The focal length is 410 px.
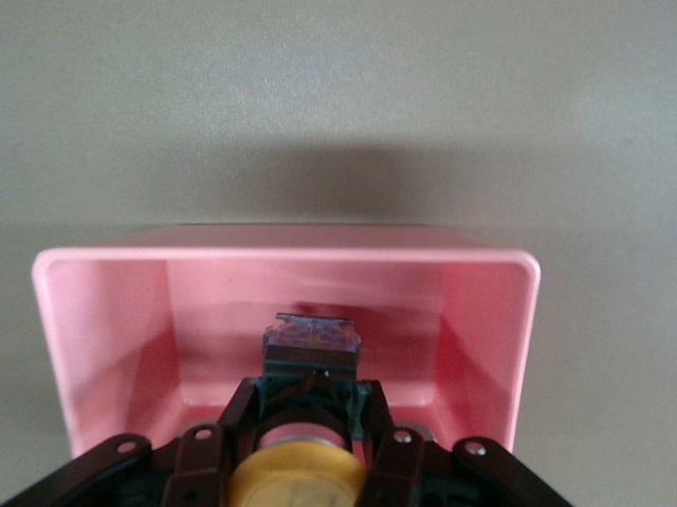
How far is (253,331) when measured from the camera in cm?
19.6

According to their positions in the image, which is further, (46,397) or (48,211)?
(46,397)

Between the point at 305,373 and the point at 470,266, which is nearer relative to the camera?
the point at 305,373

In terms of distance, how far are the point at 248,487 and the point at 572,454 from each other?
0.204m

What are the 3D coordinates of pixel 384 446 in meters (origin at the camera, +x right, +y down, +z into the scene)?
(0.012, 0.052, 0.111)

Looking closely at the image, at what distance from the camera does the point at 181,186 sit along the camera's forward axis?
7.12 inches

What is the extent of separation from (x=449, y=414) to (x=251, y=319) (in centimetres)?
10.4

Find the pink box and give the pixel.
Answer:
(287, 260)

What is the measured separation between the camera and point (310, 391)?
12.2 centimetres

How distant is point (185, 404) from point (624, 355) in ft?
0.735

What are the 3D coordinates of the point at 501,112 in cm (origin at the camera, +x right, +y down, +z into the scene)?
(7.0, -6.2, 17.6)

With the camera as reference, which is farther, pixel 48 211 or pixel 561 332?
pixel 561 332

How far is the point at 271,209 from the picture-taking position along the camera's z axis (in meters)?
0.184

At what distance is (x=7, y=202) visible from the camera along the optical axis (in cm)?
18.1

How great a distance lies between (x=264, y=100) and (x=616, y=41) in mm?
150

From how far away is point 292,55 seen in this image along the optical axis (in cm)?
16.9

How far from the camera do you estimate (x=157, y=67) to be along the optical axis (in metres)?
0.169

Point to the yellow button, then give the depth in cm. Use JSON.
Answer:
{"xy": [297, 476], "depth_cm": 9.5}

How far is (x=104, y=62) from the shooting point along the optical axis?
0.168 meters
